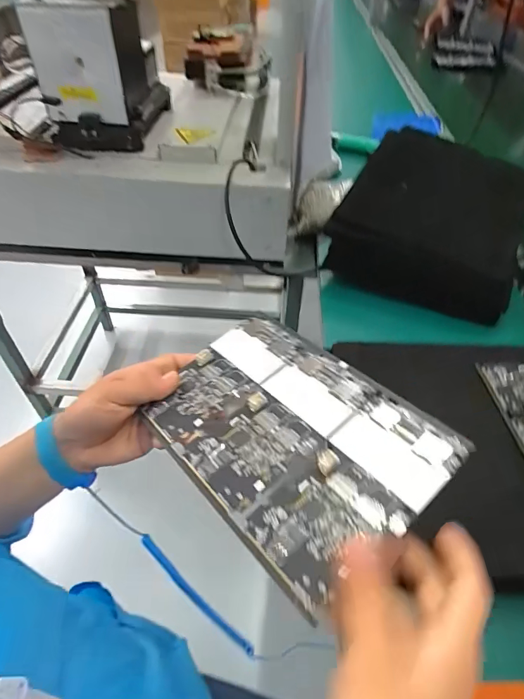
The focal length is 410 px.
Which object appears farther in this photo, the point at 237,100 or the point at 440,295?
the point at 237,100

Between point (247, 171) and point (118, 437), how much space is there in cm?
45.4

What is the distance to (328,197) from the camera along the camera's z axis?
2.487 feet

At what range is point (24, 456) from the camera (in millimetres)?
344

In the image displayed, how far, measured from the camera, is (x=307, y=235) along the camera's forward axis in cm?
73.2

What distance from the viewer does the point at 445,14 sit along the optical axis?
209.4 cm

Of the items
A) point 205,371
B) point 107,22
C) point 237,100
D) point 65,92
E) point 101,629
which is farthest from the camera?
point 237,100

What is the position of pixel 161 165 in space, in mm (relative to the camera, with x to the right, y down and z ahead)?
(-154, -280, 631)

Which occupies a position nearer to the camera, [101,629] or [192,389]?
[192,389]

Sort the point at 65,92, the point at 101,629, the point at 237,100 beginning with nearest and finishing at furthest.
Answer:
the point at 101,629 < the point at 65,92 < the point at 237,100

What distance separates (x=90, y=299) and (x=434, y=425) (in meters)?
1.410

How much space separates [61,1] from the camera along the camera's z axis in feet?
1.786

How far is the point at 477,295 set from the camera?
1.903ft

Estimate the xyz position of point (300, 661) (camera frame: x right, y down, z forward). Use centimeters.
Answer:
(5.1, 40.7, 54.0)

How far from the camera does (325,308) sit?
2.136 ft

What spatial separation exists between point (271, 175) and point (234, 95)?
33.2cm

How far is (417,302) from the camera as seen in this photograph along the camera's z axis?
610mm

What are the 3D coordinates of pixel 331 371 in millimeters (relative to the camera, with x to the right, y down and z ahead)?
(53, 17, 314)

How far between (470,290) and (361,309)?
152mm

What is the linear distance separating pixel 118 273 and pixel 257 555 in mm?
1321

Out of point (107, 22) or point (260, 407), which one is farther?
point (107, 22)

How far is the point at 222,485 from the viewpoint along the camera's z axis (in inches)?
10.41

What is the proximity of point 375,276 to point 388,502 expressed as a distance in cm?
44.0
